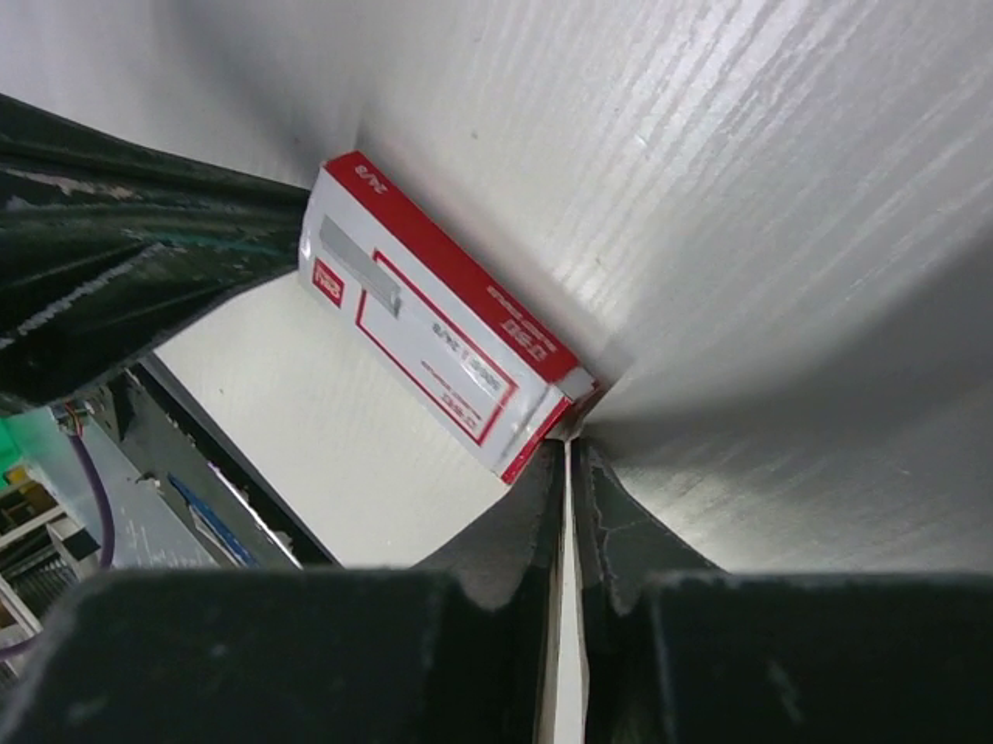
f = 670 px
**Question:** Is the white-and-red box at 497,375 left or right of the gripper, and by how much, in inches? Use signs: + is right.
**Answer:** -0.6

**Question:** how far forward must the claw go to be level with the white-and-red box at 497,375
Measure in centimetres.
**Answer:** 0.6

